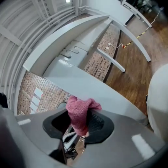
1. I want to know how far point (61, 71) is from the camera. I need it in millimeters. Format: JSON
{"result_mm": 91}
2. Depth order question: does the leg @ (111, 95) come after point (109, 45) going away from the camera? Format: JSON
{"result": false}
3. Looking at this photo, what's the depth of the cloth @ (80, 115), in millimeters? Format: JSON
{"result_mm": 83}
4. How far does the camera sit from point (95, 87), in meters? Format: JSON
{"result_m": 0.101}
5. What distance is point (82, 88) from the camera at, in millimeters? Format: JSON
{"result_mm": 96}
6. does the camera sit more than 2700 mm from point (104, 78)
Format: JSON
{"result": false}
